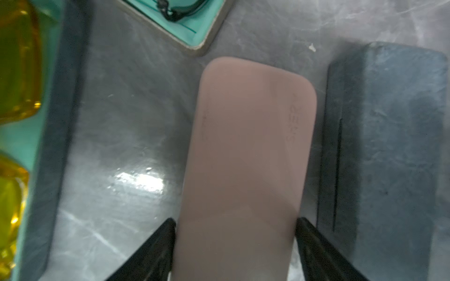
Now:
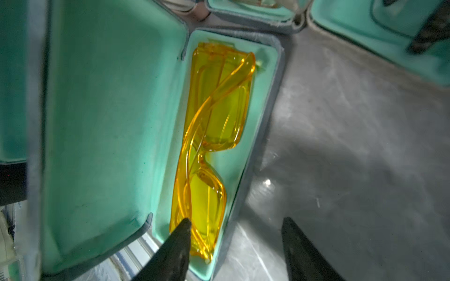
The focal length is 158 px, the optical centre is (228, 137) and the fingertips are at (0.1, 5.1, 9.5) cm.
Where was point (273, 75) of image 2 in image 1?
[61, 24]
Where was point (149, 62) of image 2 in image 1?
out of view
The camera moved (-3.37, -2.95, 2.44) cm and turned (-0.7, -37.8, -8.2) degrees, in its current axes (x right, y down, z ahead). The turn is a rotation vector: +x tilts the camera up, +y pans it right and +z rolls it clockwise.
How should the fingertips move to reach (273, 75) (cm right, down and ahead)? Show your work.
Same point in image 1: (61, 24)
Lens distortion: small
With the camera's turn undone = (61, 24) rotated by (0.7, 37.8, 8.2) degrees = (214, 44)
Parallax in x = 214 - 273 = -59 px
Pixels from centre = 214 - 228 = -14 px
Depth = (focal length × move right - pixels from centre × move ahead) / parallax = (158 × (-3.37) - (-14) × 2.44) / (-59) = (-532.46 - (-34.16)) / (-59) = -498.3 / (-59) = 8.4 cm
Right of the camera ≈ 2.4 cm
Down from the camera ≈ -3.1 cm
Offset = (right, down, depth) - fingertips = (2.4, -3.1, 8.4) - (0.1, 5.1, 9.5) = (2.3, -8.2, -1.1) cm
Is that point where the fingertips would close? no
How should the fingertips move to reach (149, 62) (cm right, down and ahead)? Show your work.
Same point in image 1: out of view, so can't triangulate
Depth ≈ 10.4 cm
Right of the camera ≈ -5.2 cm
Down from the camera ≈ -4.7 cm
Offset = (right, down, depth) - fingertips = (-5.2, -4.7, 10.4) - (0.1, 5.1, 9.5) = (-5.3, -9.8, 0.9) cm
Is that point where the fingertips would close? no
